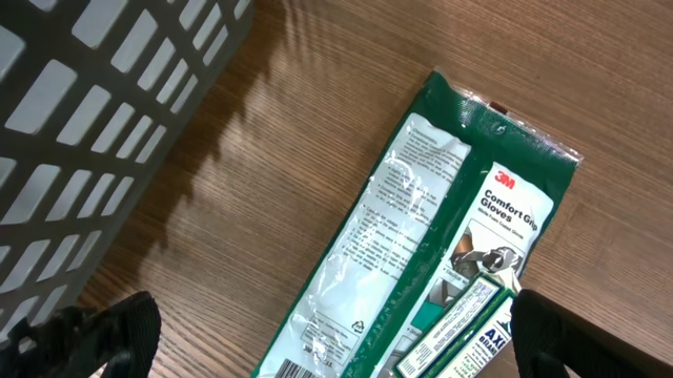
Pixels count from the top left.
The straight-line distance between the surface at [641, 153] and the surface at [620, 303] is 0.12 metres.
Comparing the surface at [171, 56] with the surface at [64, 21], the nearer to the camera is the surface at [64, 21].
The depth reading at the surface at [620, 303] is 0.26 metres.
